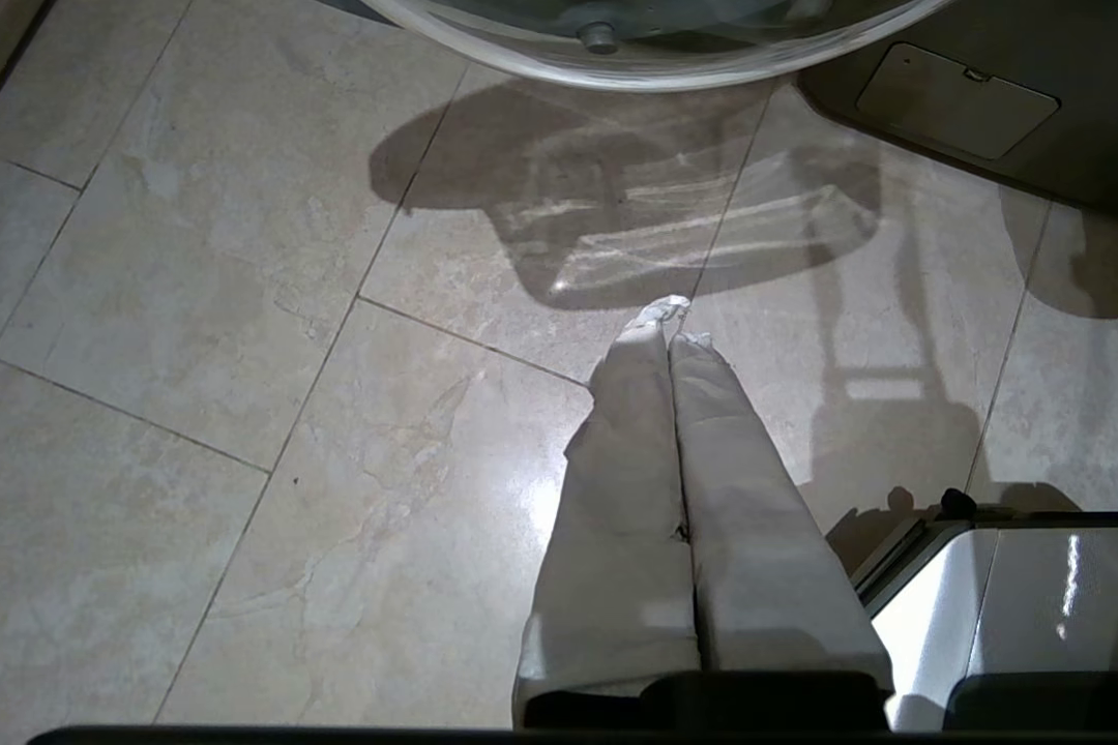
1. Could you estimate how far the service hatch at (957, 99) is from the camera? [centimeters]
65.2 centimeters from the camera.
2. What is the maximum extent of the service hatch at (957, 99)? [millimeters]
Around 162 millimeters long.
